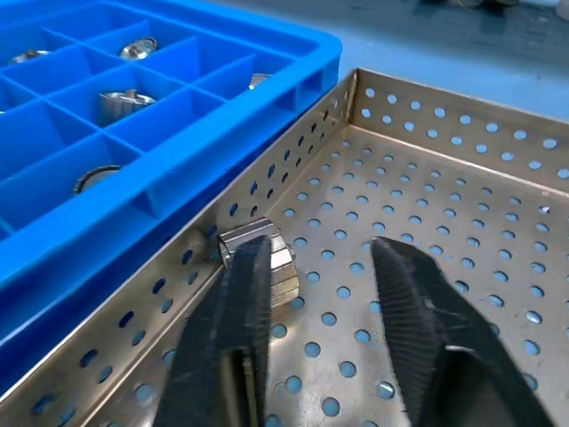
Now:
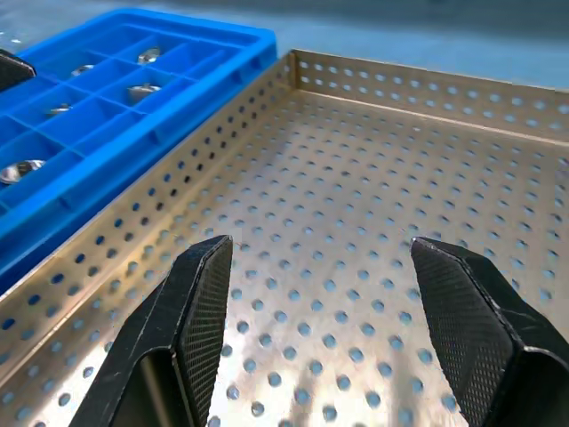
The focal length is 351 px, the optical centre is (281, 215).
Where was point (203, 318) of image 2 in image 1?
on the gripper
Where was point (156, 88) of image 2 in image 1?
[147, 99]
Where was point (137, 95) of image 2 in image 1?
[114, 107]
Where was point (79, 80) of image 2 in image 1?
[22, 71]
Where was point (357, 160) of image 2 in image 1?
[476, 259]
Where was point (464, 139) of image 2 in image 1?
out of view
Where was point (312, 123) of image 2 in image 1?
[387, 182]
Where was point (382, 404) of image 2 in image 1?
out of view
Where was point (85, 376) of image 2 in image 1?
out of view
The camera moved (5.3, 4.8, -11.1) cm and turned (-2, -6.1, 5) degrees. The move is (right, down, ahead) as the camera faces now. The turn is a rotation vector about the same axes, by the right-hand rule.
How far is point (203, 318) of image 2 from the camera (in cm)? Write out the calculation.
In image 1: it moves with the camera, so can't triangulate
Depth ≈ 7.1 cm
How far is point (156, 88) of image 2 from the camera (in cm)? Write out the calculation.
In image 1: (147, 99)
Lens distortion: small
Without the rotation = (147, 99) rotated by (2, 6.1, -5) degrees = (177, 100)
Disparity in x = 177 - 156 = 21 px
Pixels from centre = 177 - 281 = -104 px
Depth = (focal length * move right - pixels from centre * move ahead) / disparity = (351 * 5.3 - (-104) * (-11.1)) / 21 = (1860.3 - 1154.4) / 21 = 705.9 / 21 = 33.6 cm
